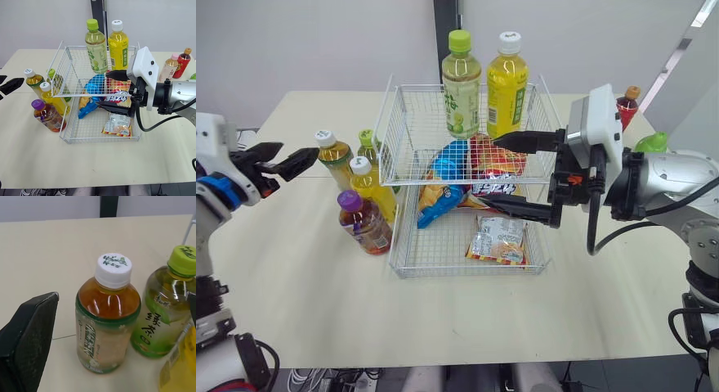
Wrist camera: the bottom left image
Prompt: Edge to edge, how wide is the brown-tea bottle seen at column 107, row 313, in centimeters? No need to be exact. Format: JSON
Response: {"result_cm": 6}

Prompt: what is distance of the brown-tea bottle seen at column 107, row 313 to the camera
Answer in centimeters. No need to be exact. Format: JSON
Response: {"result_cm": 16}

